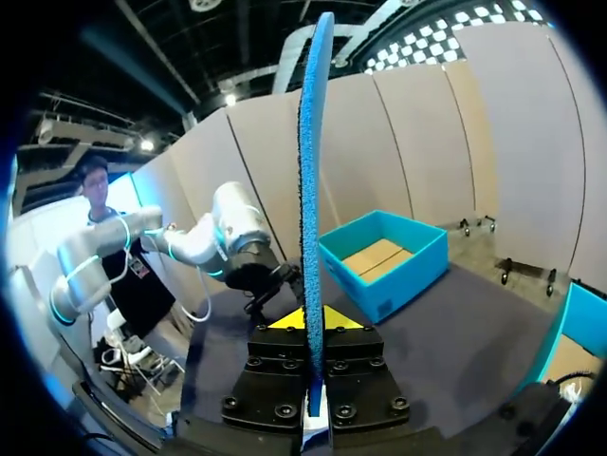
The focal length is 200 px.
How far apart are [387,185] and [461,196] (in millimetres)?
909

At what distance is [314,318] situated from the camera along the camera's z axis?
0.264ft

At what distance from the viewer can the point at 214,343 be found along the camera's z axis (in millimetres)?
571

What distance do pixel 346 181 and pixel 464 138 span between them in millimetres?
1401

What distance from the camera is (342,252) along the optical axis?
0.808 m

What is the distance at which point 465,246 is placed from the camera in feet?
5.410

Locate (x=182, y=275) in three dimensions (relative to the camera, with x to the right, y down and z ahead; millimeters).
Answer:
(-1366, 429, 1665)

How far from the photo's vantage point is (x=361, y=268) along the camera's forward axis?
72.1cm

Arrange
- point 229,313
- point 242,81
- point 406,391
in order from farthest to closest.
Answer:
1. point 242,81
2. point 229,313
3. point 406,391

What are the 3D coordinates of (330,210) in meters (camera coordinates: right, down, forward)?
(0.134, -0.231, 1.986)

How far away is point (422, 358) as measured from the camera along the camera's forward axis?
32.9cm

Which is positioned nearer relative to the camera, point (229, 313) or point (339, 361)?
point (339, 361)

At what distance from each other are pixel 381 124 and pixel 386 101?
10.38 inches

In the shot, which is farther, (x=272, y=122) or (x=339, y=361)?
(x=272, y=122)

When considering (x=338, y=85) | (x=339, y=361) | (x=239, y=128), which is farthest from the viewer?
(x=338, y=85)

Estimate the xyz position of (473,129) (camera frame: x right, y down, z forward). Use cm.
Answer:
(159.0, -105.4, 135.1)

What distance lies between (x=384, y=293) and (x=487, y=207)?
2188mm

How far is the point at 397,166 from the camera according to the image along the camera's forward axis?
1.827m

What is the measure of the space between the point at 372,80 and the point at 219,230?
6.470 feet

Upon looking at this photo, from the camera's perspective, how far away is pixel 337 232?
77.7cm

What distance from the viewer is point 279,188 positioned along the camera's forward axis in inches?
66.31

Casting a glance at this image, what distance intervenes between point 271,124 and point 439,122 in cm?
163.6
